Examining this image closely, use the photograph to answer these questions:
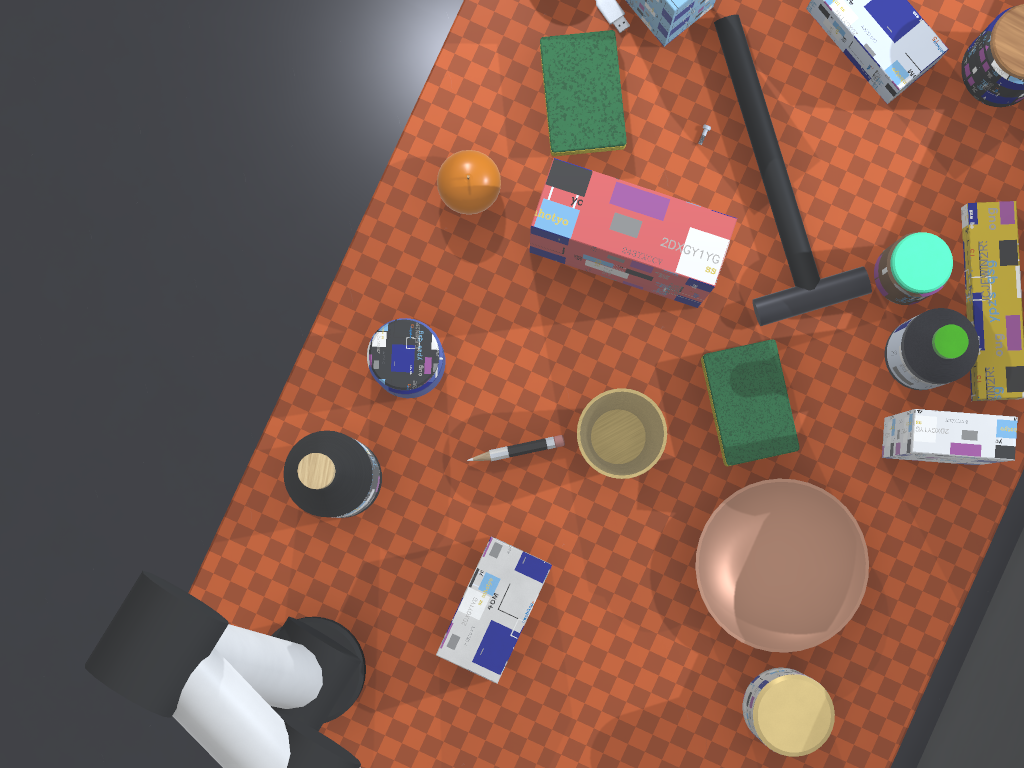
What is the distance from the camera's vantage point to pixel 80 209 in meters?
3.22

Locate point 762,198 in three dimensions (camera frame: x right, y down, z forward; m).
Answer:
(0.240, -0.178, 2.313)

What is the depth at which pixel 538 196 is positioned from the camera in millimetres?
2314

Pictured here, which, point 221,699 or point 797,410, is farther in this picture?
point 797,410

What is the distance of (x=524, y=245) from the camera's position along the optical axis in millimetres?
2311

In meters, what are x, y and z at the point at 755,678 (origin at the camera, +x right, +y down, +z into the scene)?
(0.230, 0.278, 2.276)

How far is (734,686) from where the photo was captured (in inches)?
90.00

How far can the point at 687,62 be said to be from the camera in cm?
232.1

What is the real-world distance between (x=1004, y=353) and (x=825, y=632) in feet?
1.02

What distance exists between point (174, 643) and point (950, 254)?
0.83 metres

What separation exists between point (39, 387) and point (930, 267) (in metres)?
1.43

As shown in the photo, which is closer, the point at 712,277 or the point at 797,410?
the point at 712,277

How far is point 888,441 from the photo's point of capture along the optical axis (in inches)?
89.09

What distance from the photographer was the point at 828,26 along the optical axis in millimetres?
2298

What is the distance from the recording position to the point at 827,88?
2319mm

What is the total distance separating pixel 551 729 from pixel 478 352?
365 millimetres

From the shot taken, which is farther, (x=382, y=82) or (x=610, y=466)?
(x=382, y=82)
